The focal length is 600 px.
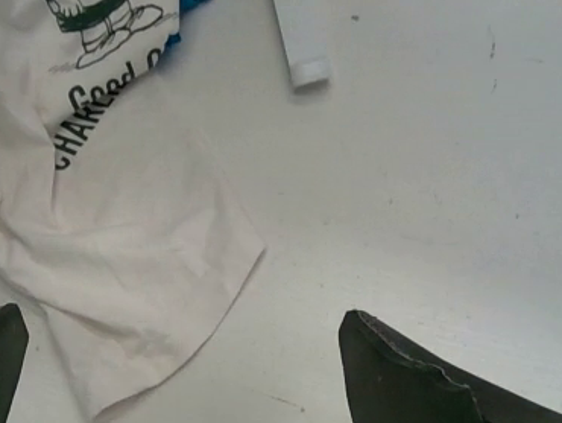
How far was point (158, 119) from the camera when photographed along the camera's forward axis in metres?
0.483

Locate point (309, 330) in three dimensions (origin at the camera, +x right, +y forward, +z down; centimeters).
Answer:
(1.8, 38.6, 7.7)

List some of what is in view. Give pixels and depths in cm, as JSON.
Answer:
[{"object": "table", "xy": [403, 82], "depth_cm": 48.5}]

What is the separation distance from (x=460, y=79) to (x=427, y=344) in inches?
8.46

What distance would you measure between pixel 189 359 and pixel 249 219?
11.0 centimetres

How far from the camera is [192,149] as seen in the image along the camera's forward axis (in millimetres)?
465

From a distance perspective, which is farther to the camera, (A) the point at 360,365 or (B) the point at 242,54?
(B) the point at 242,54

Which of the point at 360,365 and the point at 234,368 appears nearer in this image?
the point at 360,365

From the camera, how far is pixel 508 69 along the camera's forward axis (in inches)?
19.09

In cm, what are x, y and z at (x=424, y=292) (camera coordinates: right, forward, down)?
(9.2, 39.5, 5.3)

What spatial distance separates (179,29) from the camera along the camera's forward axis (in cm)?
53.1

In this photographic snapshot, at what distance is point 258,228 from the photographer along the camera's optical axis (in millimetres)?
426

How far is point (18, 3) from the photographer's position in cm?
43.9

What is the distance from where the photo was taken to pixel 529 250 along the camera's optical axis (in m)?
0.407

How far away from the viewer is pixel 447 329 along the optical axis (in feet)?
1.254

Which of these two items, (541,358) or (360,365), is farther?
(541,358)

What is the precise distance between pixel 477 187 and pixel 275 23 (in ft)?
0.729

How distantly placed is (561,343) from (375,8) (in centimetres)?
30.6
